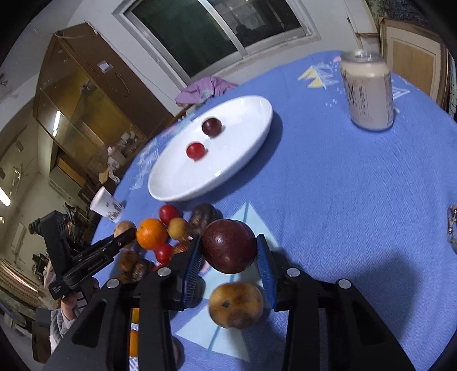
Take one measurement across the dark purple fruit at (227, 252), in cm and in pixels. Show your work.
Physical size ≈ 3.7 cm
Opposite edges: (226, 274), (231, 219)
Size in pixels = √((231 - 226)² + (274 - 219)²) = 55 px
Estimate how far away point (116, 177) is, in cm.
132.0
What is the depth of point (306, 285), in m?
0.06
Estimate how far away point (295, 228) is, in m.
0.15
